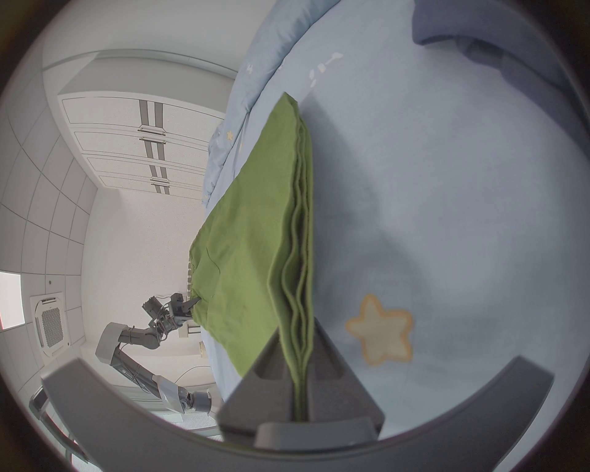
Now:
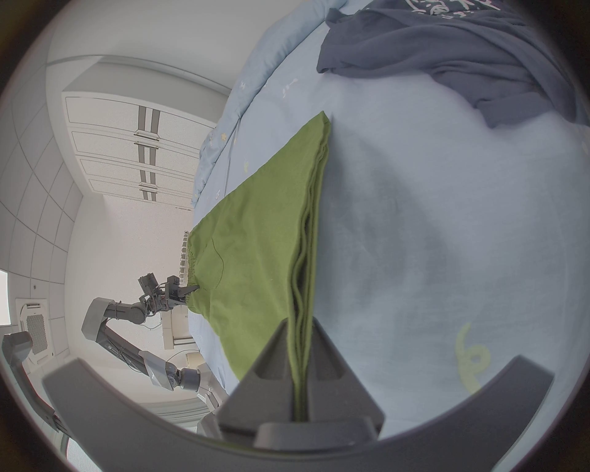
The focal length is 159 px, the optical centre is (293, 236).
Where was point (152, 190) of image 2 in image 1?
[164, 184]
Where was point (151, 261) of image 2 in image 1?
[167, 254]
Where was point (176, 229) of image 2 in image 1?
[191, 222]
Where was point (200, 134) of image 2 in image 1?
[210, 126]
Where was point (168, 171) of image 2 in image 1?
[178, 165]
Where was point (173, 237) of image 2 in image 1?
[188, 229]
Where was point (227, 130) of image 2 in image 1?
[233, 128]
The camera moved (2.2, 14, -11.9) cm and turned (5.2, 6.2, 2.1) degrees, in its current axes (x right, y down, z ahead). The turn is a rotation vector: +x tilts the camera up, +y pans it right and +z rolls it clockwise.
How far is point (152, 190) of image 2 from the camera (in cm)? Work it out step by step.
Match in image 1: (164, 184)
Lens distortion: too large to triangulate
Depth by eye: about 154.1 cm
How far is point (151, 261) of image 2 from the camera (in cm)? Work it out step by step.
Match in image 1: (167, 254)
Lens distortion: too large to triangulate
Depth by eye: about 208.1 cm
